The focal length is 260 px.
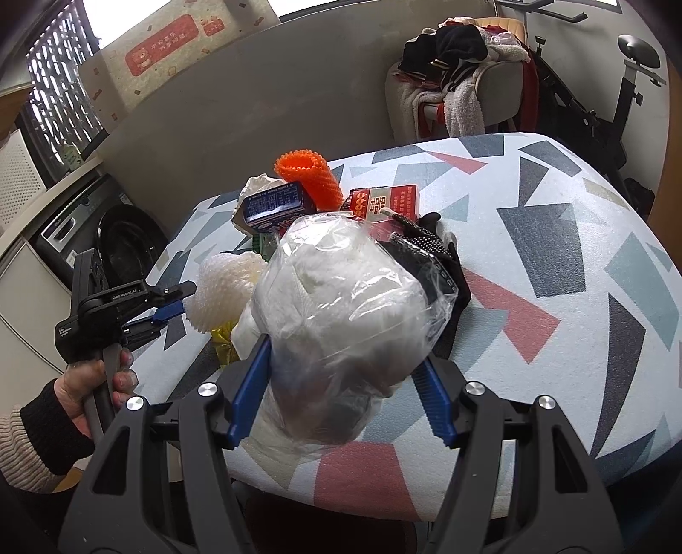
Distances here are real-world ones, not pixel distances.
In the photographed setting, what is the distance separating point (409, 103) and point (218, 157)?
2.874 ft

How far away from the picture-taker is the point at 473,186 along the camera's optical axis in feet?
1.09

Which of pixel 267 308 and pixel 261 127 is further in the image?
pixel 261 127

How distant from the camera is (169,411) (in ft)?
0.22

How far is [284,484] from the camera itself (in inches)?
6.52

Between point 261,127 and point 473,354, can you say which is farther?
point 261,127

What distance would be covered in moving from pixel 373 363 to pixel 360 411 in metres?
0.03

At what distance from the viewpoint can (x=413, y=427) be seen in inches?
6.62

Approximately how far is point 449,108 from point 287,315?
94.1 cm

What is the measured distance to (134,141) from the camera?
2.660 ft

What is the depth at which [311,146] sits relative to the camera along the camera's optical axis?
114.8 cm

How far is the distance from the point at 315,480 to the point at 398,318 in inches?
6.70

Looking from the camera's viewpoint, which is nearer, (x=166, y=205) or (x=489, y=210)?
(x=489, y=210)

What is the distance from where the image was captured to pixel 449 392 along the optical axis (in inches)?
2.93

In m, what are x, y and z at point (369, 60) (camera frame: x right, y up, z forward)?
(0.130, 0.984, 0.913)

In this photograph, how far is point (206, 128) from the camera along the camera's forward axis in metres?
0.93

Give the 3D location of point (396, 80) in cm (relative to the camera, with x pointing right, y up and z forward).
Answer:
(24.3, 85.1, 91.4)

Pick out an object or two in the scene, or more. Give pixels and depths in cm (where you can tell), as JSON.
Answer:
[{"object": "orange foam net", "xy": [306, 176]}, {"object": "clear plastic bag", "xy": [341, 307]}, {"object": "blue carton", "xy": [273, 207], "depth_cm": 32.5}, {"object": "exercise bike", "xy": [623, 99]}, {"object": "red box", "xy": [384, 202], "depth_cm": 31.3}, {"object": "appliance", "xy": [85, 238]}]
